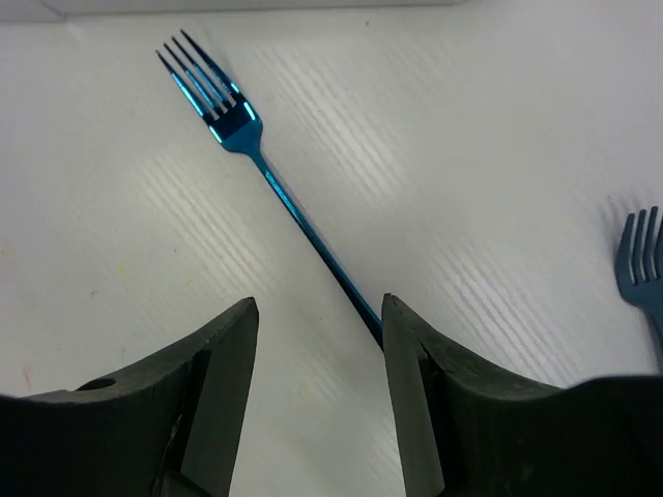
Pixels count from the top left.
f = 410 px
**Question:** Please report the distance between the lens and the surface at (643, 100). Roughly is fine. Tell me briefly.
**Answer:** Depth: 18 centimetres.

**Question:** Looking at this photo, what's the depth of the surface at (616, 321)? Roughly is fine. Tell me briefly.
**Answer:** 19 centimetres.

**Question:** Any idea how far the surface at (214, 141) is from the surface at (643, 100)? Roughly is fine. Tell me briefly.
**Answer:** Looks like 20 centimetres.

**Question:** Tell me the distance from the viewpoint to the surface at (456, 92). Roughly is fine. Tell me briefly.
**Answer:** 19 centimetres or so.

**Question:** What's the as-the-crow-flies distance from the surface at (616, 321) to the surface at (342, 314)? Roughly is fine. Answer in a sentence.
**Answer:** It comes to 13 centimetres.

